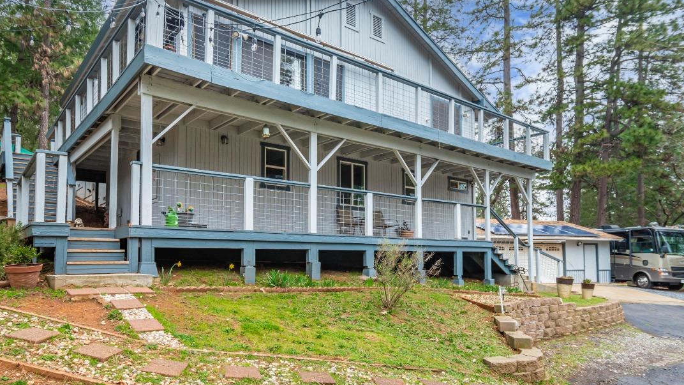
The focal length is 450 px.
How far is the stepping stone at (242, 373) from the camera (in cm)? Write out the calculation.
Edge pixels: (224, 371), (260, 372)
True size ≈ 35.1 cm
Size in pixels = √((260 - 224)² + (372 - 371)²) = 36 px
Distance = focal length · true size / size in pixels = 450 · 35.1 / 36 = 438.8 cm
